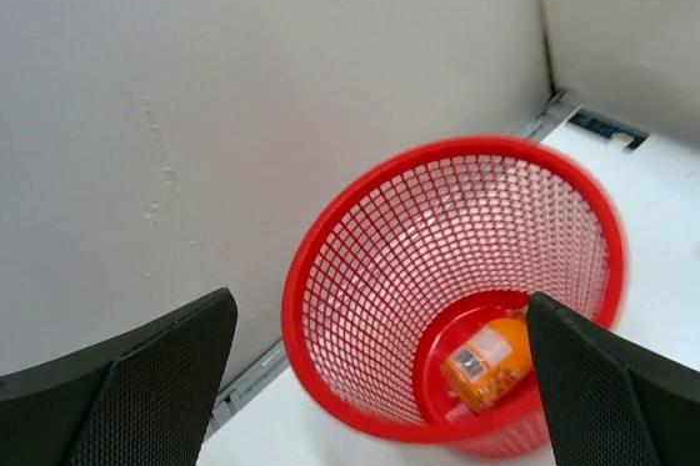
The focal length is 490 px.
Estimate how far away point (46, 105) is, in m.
0.404
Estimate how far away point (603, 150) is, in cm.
64.1
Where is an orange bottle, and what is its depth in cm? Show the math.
Location: (488, 364)
Edges: (474, 333), (517, 384)
Size in pixels = √((517 − 474)² + (384 − 333)²) = 67 px
Real size ≈ 6.2 cm
Depth = focal length × real size ÷ size in pixels = 490 × 6.2 ÷ 67 = 45.3 cm
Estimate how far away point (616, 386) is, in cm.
8.9
